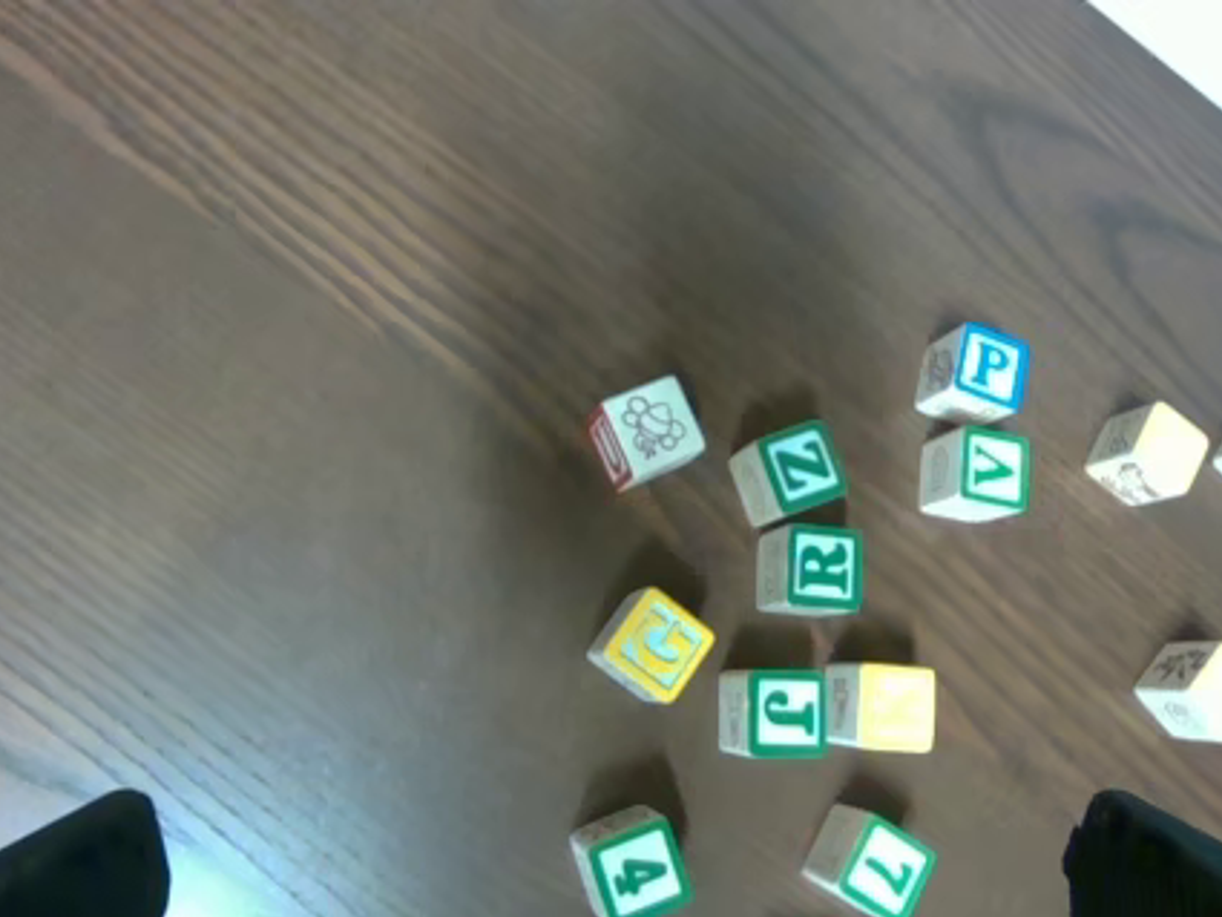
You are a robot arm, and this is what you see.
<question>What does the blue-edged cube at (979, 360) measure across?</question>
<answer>3.9 centimetres, roughly.</answer>
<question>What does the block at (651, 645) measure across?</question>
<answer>3.4 centimetres, roughly.</answer>
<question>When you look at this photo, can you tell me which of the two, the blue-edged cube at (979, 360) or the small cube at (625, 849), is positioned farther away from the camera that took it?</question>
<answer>That's the blue-edged cube.</answer>
